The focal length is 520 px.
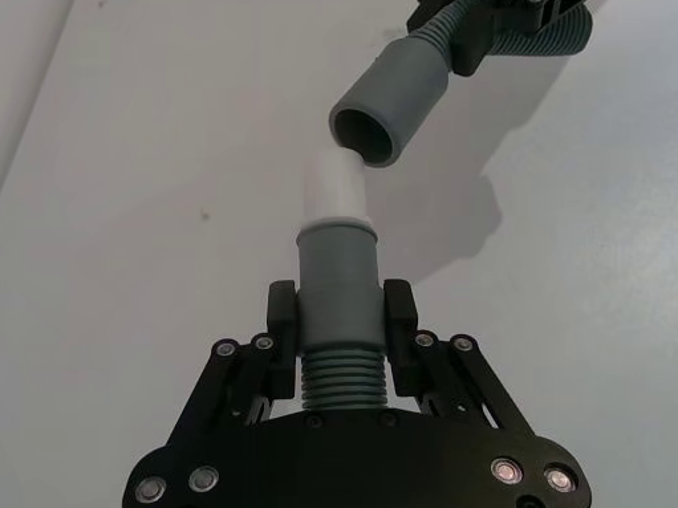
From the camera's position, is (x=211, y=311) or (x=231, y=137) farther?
(x=231, y=137)

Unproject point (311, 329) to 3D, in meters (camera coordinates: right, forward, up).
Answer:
(-0.008, 0.142, -0.020)

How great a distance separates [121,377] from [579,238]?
0.240 metres

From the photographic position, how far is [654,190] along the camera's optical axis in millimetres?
287

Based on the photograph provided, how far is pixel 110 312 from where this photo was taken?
26.8 centimetres

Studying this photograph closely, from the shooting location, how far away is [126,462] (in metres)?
0.224

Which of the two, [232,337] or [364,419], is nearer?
[364,419]

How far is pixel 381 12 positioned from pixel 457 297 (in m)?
0.251

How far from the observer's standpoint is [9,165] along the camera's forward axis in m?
0.348

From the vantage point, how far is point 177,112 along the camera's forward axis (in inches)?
14.11

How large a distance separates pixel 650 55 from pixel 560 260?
0.587ft

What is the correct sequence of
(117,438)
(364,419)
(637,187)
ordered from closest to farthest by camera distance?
(364,419) < (117,438) < (637,187)

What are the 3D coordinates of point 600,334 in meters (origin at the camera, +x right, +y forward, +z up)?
(0.120, 0.243, -0.037)

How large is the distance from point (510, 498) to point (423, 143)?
25.3 cm

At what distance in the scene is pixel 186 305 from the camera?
267 mm

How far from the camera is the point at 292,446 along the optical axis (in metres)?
0.102

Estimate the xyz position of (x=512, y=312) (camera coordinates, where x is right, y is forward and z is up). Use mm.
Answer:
(83, 253, -28)

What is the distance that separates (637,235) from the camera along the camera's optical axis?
0.272 metres

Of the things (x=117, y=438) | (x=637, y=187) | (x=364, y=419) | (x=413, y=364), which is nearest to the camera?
(x=364, y=419)

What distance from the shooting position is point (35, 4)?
1.367 ft

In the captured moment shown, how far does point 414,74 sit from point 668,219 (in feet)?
0.620

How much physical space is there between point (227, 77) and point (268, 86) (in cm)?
3.5

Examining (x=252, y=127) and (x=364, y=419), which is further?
(x=252, y=127)
